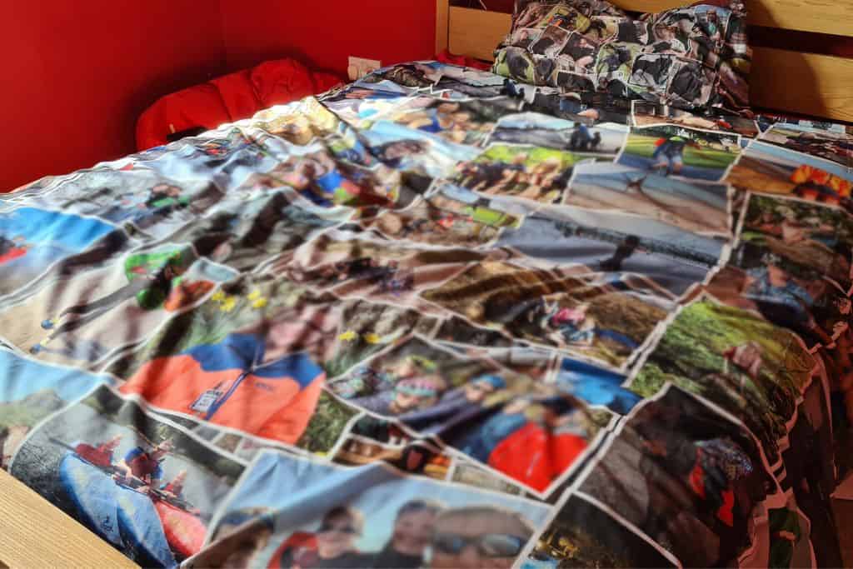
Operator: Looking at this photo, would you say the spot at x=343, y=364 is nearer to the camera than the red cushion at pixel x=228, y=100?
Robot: yes
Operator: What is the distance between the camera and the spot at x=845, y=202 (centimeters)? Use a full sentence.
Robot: The distance from the camera to the spot at x=845, y=202 is 226.9 cm.
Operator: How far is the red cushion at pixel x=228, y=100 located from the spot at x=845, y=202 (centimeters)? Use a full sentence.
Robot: Measured in 3D, the distance from the red cushion at pixel x=228, y=100 to the spot at x=845, y=202 is 172.9 cm.
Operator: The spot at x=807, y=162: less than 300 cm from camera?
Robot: yes
